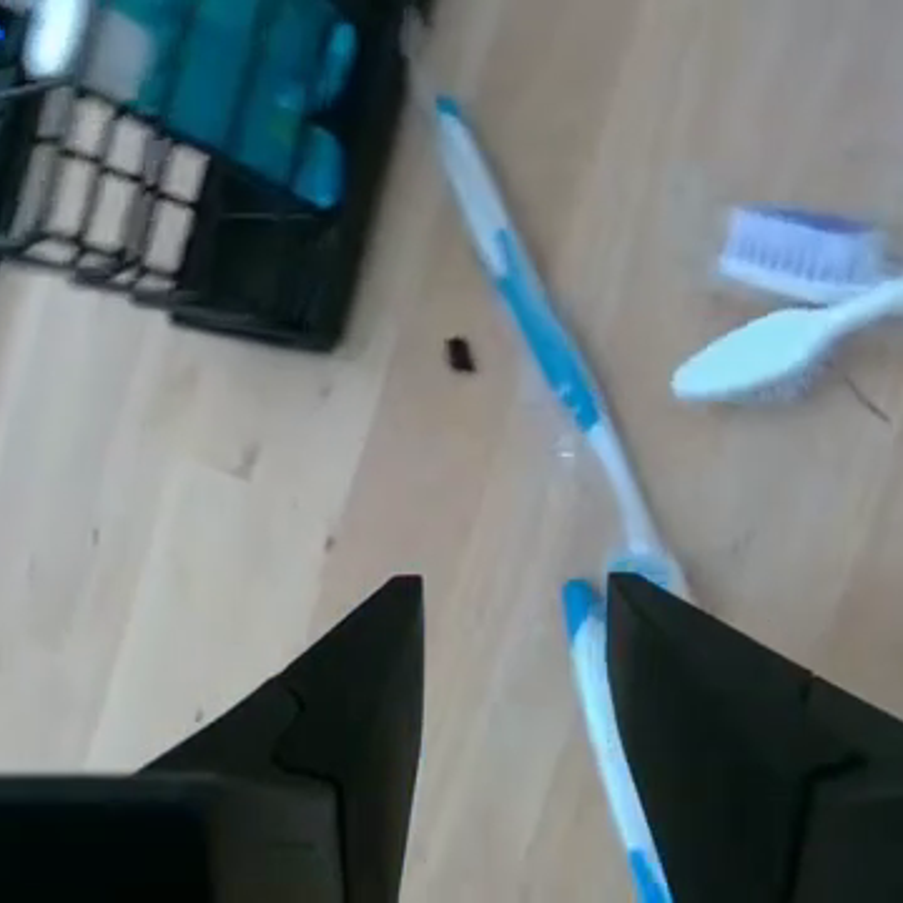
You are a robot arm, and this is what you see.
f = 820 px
What's the distance from the claw tips to the blue toothbrush located at (558,377) in m? Answer in JSON.
=> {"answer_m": 0.108}
